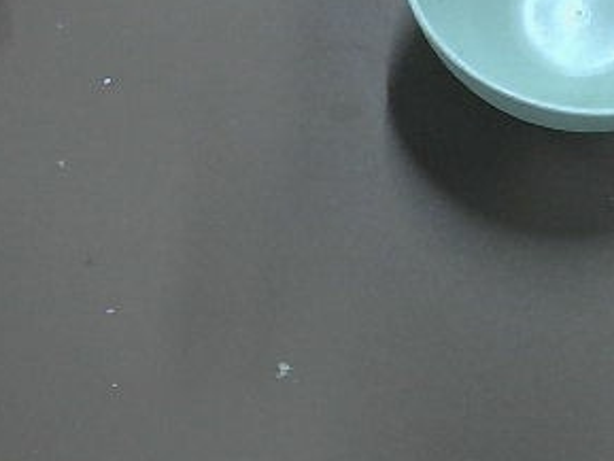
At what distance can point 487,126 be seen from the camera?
0.367m

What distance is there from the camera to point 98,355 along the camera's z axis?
1.201 ft

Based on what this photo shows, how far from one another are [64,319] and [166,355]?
0.042 m

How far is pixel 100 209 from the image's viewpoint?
383mm

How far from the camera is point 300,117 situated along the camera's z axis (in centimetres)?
38.1

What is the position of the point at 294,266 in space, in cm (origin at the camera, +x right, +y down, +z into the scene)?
(-0.5, 1.3, 36.4)

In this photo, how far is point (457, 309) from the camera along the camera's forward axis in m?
0.350

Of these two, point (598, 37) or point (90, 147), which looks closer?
point (598, 37)

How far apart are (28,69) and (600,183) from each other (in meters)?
0.231

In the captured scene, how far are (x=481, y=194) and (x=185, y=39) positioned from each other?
0.135m

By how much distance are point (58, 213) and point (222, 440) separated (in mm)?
110

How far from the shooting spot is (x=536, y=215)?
0.355 metres

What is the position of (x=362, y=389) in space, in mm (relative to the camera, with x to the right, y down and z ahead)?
(20, 56, 347)

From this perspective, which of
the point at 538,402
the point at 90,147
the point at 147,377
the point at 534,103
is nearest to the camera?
the point at 534,103

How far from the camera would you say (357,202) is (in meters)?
0.367

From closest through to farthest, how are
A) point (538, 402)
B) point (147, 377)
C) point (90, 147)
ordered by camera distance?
1. point (538, 402)
2. point (147, 377)
3. point (90, 147)

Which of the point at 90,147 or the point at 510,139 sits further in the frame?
the point at 90,147

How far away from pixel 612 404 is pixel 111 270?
0.189 m

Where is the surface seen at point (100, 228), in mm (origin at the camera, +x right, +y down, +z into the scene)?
(-78, -1, 380)

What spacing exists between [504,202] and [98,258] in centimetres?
15.4

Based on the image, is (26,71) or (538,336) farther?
(26,71)

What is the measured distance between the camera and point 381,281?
1.172 feet

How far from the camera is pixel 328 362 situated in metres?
0.352
